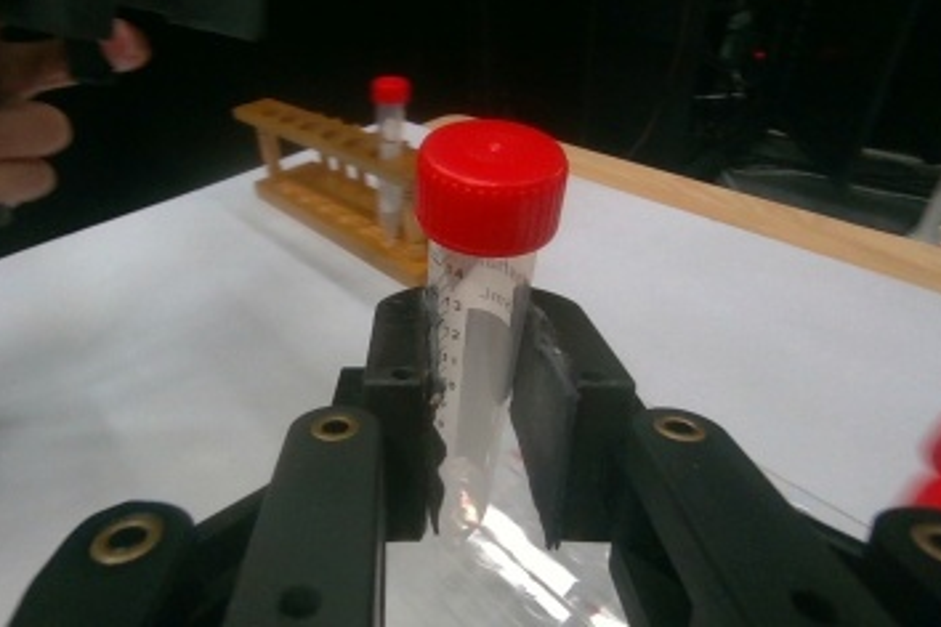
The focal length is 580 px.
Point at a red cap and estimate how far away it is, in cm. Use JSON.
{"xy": [490, 189], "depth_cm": 6.1}
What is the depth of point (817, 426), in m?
0.28
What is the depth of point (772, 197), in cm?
168.8
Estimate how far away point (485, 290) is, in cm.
7.3
